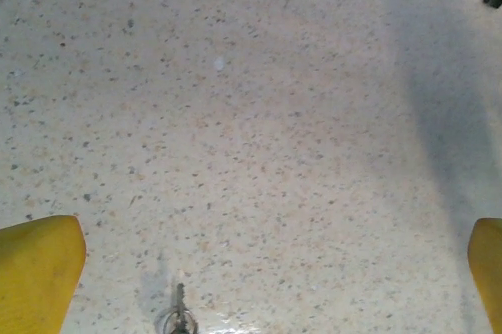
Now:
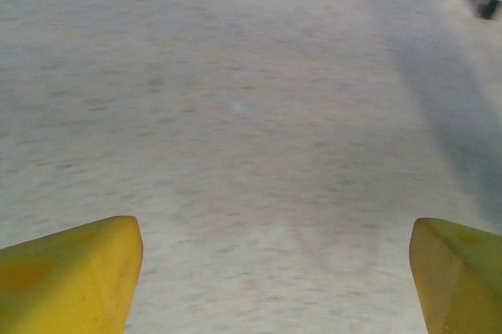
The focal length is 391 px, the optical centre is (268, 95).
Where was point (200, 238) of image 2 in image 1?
[157, 195]
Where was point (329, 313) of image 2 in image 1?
[276, 281]
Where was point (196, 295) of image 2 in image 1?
[145, 251]
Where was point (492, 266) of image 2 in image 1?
on the gripper
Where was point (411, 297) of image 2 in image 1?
[358, 274]
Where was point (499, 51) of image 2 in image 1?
[495, 42]
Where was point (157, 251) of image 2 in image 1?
[109, 204]
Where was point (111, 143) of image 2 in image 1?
[73, 84]
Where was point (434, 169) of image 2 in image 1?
[406, 153]
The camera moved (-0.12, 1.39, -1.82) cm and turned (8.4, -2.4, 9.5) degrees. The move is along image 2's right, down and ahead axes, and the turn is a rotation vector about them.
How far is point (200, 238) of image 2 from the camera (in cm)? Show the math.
Match in image 1: (157, 195)
Lens distortion: small
Without the rotation = (157, 195) rotated by (-8.4, 2.4, -9.5) degrees = (193, 274)
Disparity in y = 274 - 238 = 36 px
Pixels from centre = 274 - 95 = 179 px
Depth = (focal length · move down - pixels from centre · move ahead) / disparity = (391 · 1.39 - 179 · (-1.82)) / 36 = (543.49 - (-325.78)) / 36 = 869.27 / 36 = 24.1 cm
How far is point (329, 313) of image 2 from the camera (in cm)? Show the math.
Match in image 1: (276, 281)
Lens distortion: small
Without the rotation = (276, 281) rotated by (-8.4, 2.4, -9.5) degrees = (332, 352)
Disparity in y = 352 - 313 = 39 px
Pixels from centre = 352 - 95 = 257 px
Depth = (focal length · move down - pixels from centre · move ahead) / disparity = (391 · 1.39 - 257 · (-1.82)) / 39 = (543.49 - (-467.74)) / 39 = 1011.23 / 39 = 25.9 cm
